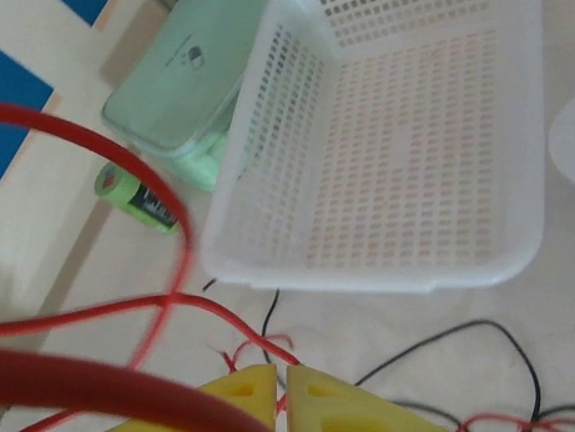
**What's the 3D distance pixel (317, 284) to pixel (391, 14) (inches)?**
That's roughly 13.1 in.

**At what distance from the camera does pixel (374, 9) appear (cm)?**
About 52.8 cm from the camera.

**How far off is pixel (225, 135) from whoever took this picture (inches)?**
That's 21.3 in.

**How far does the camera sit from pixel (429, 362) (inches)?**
That's 15.2 in.

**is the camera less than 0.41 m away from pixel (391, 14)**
no

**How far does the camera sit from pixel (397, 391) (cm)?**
Depth: 39.0 cm.

